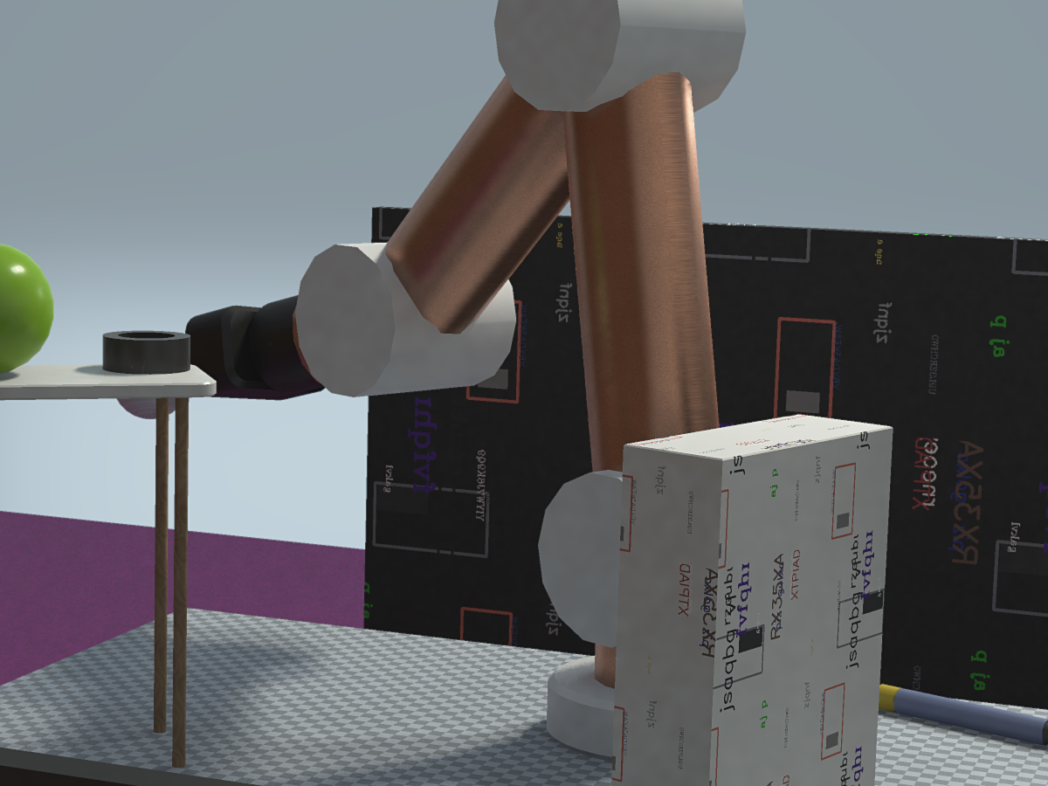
Is the surface at (327, 602) nearer the camera than the surface at (698, 679), or is it the reverse? The surface at (698, 679)
What's the as-the-crow-flies distance from the surface at (828, 557) to the surface at (616, 165)? Report lengths in m. Approx. 0.27 m
Determine whether the surface at (212, 670) is positioned at a distance of less than 0.9 m from the camera. Write 1 for yes and 0 for no. 0
